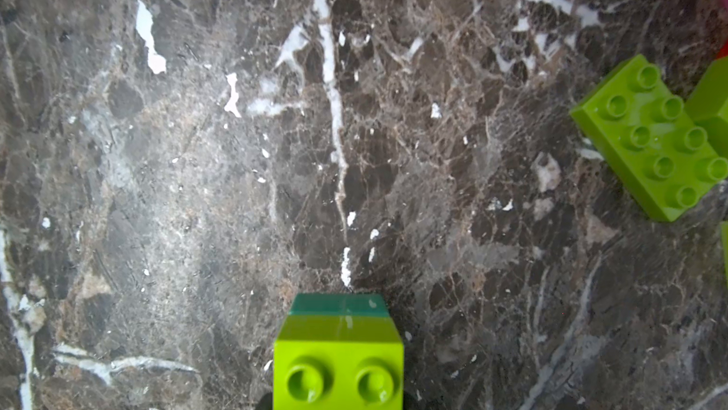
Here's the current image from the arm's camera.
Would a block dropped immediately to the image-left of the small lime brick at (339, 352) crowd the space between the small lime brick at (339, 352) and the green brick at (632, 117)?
No.

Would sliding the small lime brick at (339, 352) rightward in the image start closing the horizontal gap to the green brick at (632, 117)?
Yes.

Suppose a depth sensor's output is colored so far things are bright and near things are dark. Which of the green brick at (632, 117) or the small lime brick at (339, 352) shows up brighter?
The green brick.

